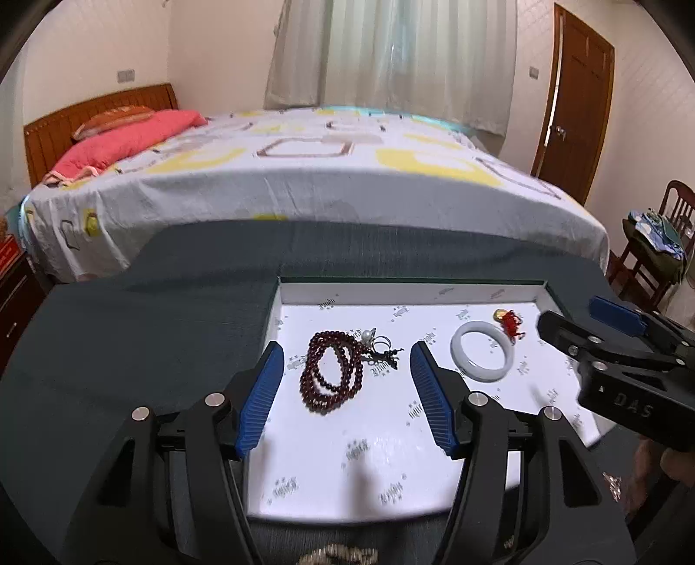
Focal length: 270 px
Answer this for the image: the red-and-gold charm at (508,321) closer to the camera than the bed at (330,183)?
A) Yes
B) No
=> A
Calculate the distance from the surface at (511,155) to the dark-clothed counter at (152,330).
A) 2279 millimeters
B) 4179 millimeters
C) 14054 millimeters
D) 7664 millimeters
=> A
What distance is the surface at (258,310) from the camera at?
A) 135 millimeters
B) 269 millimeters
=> B
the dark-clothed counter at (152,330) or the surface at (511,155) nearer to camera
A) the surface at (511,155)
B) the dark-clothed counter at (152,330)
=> B
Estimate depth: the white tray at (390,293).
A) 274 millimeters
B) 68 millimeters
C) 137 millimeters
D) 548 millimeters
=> A
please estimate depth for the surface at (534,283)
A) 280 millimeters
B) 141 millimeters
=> A
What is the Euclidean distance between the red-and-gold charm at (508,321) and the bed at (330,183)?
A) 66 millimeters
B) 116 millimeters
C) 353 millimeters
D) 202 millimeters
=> C
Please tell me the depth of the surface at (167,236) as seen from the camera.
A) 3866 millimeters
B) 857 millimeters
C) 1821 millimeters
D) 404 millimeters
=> D
